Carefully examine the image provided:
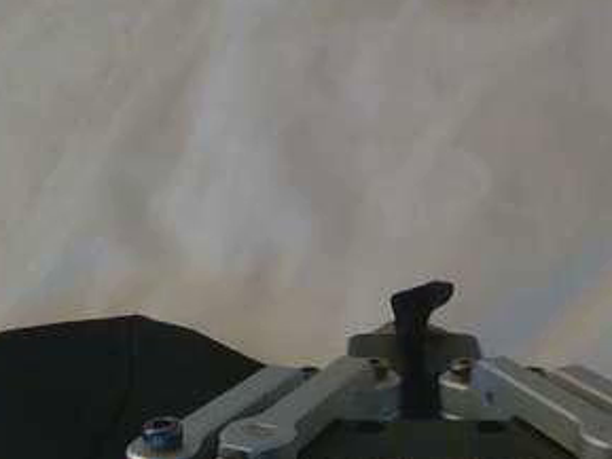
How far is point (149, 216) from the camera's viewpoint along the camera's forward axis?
1.208ft

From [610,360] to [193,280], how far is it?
16.3cm

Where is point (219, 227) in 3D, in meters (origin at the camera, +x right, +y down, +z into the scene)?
(-0.035, -0.001, 0.343)

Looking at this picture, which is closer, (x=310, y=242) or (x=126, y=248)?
(x=310, y=242)

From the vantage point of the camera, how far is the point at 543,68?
327mm

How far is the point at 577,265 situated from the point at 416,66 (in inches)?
5.45

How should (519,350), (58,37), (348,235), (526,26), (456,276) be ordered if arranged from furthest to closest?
(58,37) > (526,26) > (348,235) > (456,276) > (519,350)

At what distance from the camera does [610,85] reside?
0.31 meters

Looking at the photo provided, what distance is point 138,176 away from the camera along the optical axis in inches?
15.50

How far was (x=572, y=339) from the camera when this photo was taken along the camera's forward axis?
0.24 metres

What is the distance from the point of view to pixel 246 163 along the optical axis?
1.195 ft

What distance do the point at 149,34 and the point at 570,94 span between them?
0.28 meters

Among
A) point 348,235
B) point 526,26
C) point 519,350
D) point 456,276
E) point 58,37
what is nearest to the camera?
point 519,350

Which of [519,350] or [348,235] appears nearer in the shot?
[519,350]

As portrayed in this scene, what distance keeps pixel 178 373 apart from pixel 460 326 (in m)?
0.10

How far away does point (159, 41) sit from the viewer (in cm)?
49.0

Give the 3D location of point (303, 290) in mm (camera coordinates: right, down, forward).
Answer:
(0, 21, 298)

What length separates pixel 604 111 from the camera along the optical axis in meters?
0.30

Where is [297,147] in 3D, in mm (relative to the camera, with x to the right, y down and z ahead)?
(-3, -36, 357)

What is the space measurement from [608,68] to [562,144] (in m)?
0.04

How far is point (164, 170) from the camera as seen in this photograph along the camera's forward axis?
388mm

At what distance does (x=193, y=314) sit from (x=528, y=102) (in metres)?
0.15

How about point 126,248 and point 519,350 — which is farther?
point 126,248
